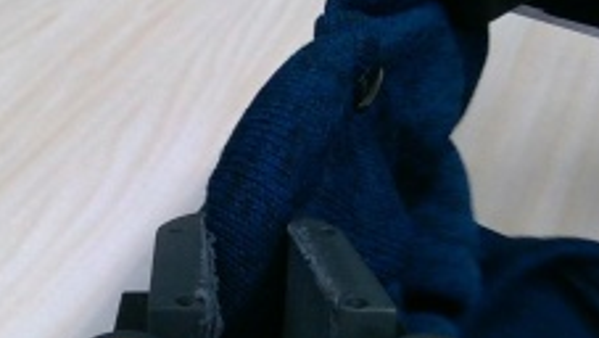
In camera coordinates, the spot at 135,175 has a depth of 31.4 cm.
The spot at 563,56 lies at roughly 42.3 cm from the camera.
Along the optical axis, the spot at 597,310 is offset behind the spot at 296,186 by 17.9 cm.
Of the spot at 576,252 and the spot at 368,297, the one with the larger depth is the spot at 576,252.
